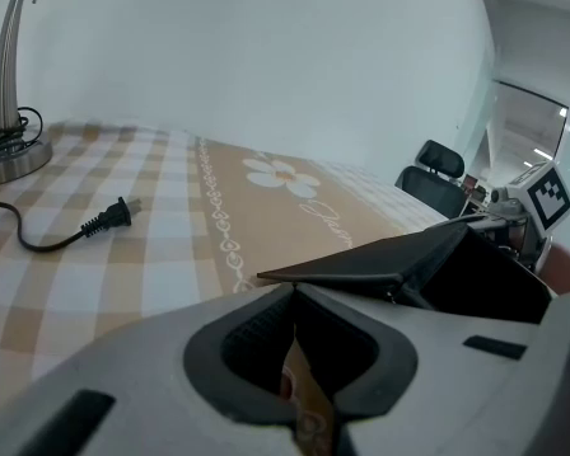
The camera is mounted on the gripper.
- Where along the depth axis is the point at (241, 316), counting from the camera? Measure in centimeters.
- 7.5 cm.
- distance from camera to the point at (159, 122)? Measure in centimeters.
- 34.8 cm.
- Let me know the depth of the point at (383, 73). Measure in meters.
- 0.504 m.
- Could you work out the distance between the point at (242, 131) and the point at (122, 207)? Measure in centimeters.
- 38.8 cm.
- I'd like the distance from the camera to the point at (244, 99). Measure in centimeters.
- 39.8 cm.
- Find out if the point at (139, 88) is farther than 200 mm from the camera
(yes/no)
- Yes.
